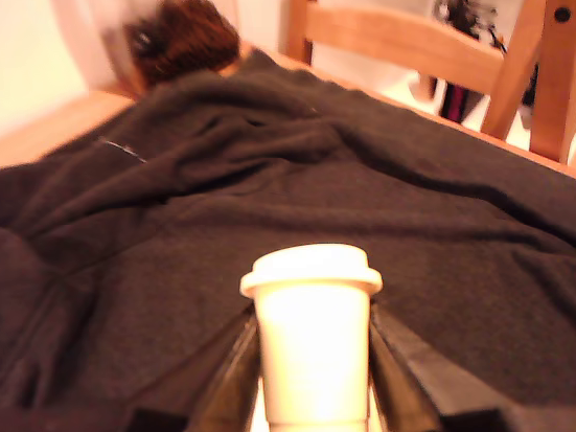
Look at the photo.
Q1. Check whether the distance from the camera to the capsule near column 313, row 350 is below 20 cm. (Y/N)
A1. Y

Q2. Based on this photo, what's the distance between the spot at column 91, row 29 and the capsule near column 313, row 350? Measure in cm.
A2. 50.1 cm

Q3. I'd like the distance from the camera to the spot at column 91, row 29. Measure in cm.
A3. 49.8 cm

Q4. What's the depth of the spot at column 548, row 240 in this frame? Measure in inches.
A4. 13.9 in

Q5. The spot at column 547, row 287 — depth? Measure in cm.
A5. 32.9 cm

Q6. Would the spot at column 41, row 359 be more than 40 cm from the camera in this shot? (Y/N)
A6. N

